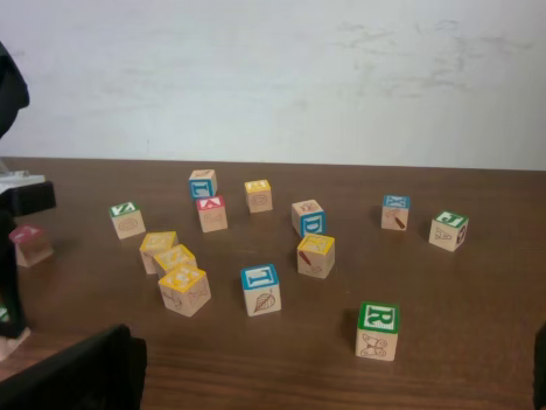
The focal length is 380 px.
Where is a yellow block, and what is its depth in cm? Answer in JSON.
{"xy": [316, 243], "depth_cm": 38.1}
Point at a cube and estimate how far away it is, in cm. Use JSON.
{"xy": [448, 229], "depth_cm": 42.2}
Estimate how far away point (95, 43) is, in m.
0.577
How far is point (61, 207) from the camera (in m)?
0.518
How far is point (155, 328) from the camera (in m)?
0.326
